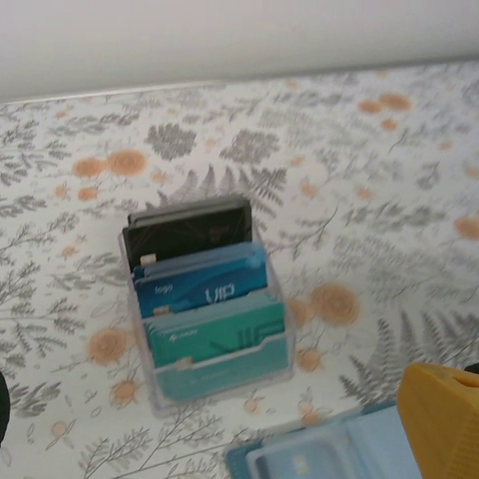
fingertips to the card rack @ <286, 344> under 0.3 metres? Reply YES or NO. YES.
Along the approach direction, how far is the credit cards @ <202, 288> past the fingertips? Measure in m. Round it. 0.16 metres more.
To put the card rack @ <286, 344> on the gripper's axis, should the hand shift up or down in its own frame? Go down.
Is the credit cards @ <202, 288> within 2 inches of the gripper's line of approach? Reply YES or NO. NO.
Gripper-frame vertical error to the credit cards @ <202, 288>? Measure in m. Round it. Shift 0.08 metres down.
